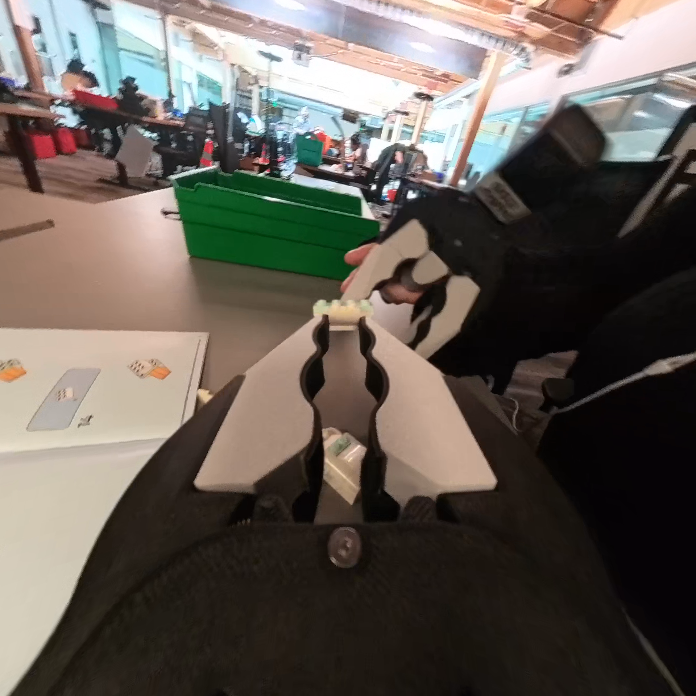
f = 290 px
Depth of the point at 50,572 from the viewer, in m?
0.118 meters
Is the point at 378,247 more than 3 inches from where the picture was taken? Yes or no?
yes
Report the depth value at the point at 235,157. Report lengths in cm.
193.6 centimeters
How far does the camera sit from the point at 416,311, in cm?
27.8 centimeters
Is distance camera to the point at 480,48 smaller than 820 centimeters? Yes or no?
yes
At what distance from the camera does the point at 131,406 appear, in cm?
19.7 centimeters
